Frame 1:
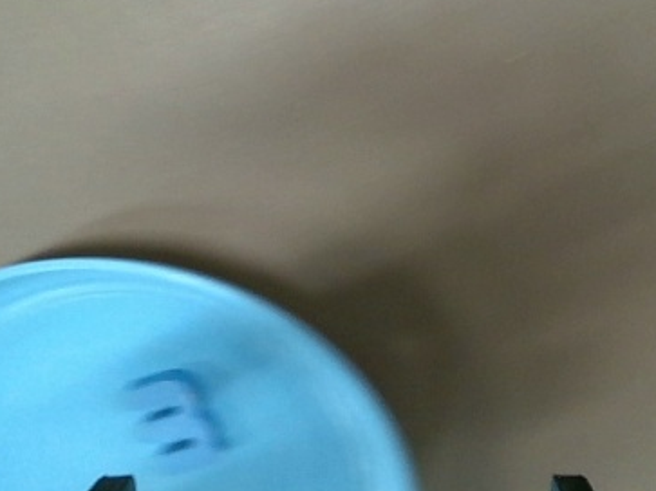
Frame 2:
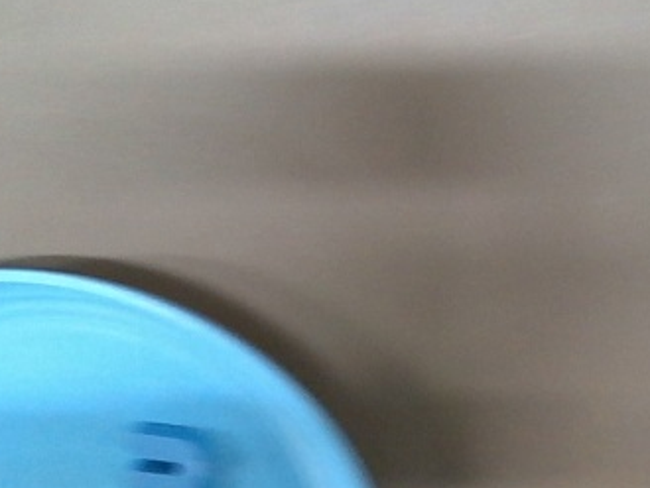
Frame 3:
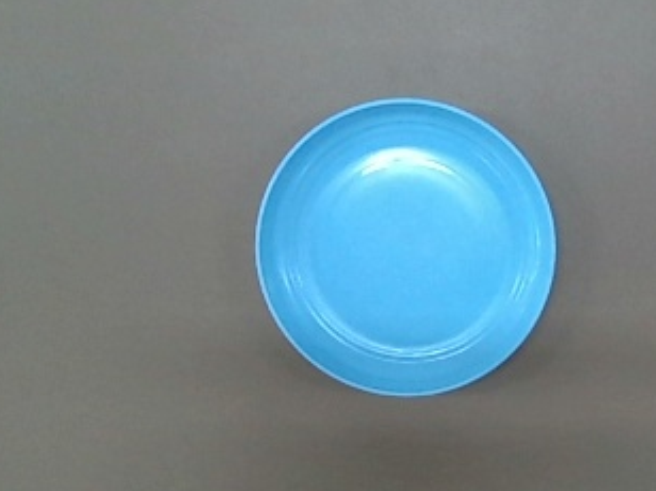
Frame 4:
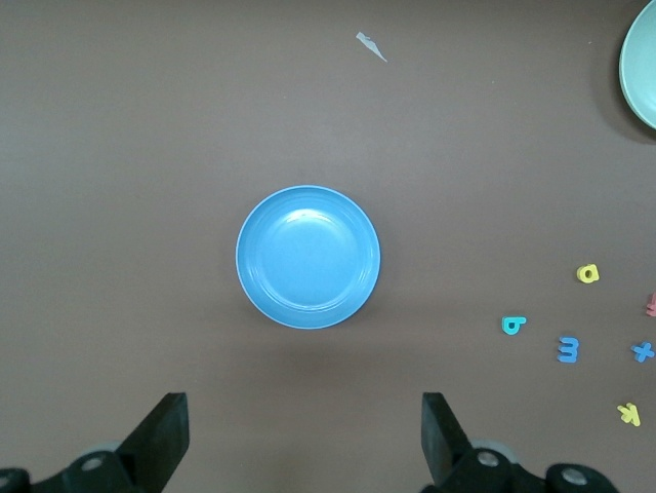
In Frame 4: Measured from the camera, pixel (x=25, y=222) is 57.1 centimeters away.
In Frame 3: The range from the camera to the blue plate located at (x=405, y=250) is 56.0 centimeters.
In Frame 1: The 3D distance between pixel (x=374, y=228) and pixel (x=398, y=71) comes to 5.1 centimeters.
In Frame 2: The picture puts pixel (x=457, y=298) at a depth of 22.0 centimeters.
